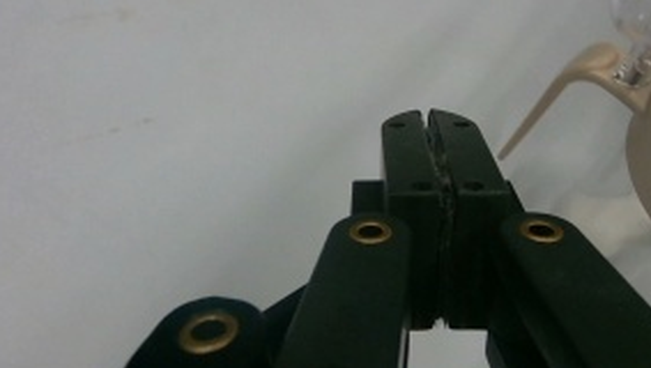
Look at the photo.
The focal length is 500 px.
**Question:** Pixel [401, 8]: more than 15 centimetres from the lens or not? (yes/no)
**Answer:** yes

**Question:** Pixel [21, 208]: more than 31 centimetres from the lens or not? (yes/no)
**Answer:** no

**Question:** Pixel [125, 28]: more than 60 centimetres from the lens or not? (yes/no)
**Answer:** no

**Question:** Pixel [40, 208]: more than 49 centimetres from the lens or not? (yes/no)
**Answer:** no

